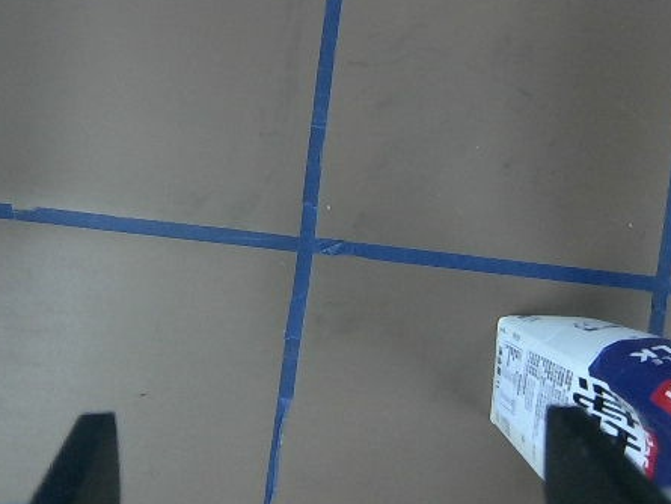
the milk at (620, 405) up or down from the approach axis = Down
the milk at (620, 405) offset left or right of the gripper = Right by 0.147 m
